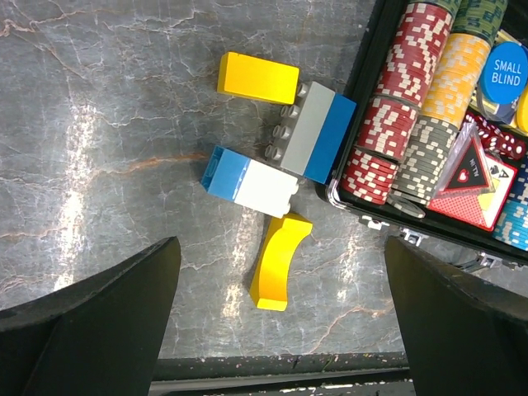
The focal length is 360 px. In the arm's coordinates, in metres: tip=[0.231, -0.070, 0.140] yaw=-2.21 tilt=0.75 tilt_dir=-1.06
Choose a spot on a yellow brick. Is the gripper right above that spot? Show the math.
Yellow brick: at (258, 78)
Going straight down, the gripper lands at: (230, 198)
Offset right in the picture ≈ 0.022 m
Offset up in the picture ≈ 0.079 m
Picture right, in the arm's axes = (cos(yaw), sin(yaw)) = (cos(-2.21), sin(-2.21)) = (-0.597, -0.803)
Picture up, in the arm's axes = (-sin(yaw), cos(yaw)) = (0.803, -0.597)
Move = offset right × picture right + offset up × picture up = 0.022 × (-0.597, -0.803) + 0.079 × (0.803, -0.597) = (0.050, -0.065) m
Target = tip + move = (0.231, -0.070) + (0.050, -0.065) = (0.281, -0.135) m
Distance to move = √(0.050² + (-0.065)²) = 0.082 m
Lined up (within 0.02 m)? 0.082 ≥ 0.02, so no
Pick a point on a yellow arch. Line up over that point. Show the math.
Yellow arch: at (289, 228)
Going straight down, the gripper lands at: (230, 198)
Offset right in the picture ≈ 0.046 m
Offset up in the picture ≈ -0.029 m
Picture right, in the arm's axes = (cos(yaw), sin(yaw)) = (cos(-2.21), sin(-2.21)) = (-0.597, -0.803)
Picture up, in the arm's axes = (-sin(yaw), cos(yaw)) = (0.803, -0.597)
Move = offset right × picture right + offset up × picture up = 0.046 × (-0.597, -0.803) + (-0.029) × (0.803, -0.597) = (-0.051, -0.020) m
Target = tip + move = (0.231, -0.070) + (-0.051, -0.020) = (0.180, -0.090) m
Distance to move = √((-0.051)² + (-0.020)²) = 0.055 m
Lined up to begin with (within 0.02 m)? 0.055 ≥ 0.02, so no
